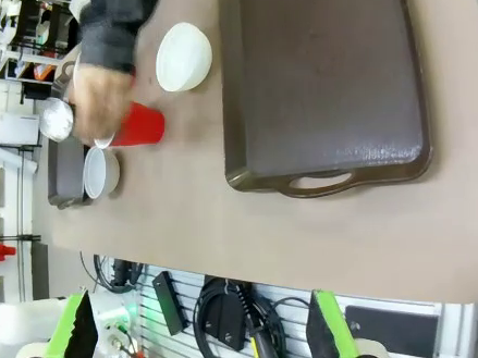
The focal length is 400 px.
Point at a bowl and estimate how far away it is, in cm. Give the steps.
Pixel: (184, 56)
Opposite edges: (173, 91), (195, 26)
Apparent size = √((195 - 173)² + (91 - 26)²) = 69 px
Real size ≈ 10.8 cm
Depth = focal length × real size / apparent size = 400 × 10.8 / 69 = 62.6 cm
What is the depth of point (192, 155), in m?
0.646
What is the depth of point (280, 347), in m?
0.659
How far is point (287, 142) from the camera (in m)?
0.488
